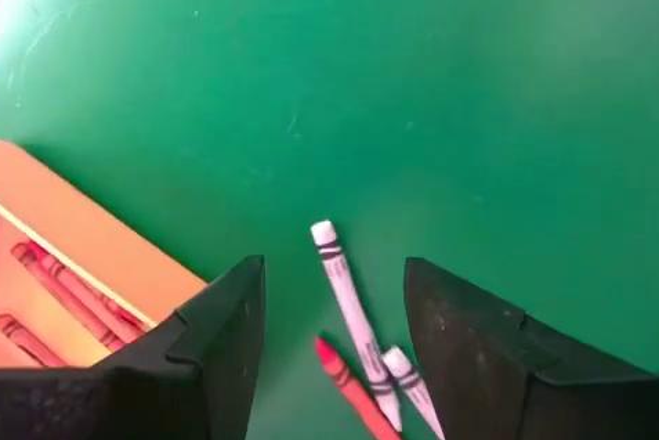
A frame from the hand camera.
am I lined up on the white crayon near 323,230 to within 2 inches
Yes.
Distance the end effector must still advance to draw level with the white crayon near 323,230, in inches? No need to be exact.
Approximately 3 inches.
